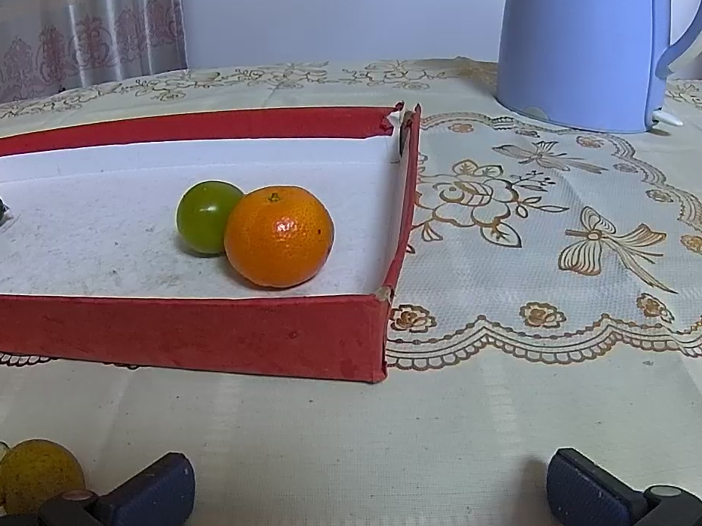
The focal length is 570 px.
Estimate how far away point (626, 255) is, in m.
0.251
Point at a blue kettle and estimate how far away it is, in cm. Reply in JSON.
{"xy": [588, 56], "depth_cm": 38.5}
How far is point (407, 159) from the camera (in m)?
0.263
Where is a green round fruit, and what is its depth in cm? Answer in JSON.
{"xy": [202, 213], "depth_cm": 23.0}
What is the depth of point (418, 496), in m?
0.151
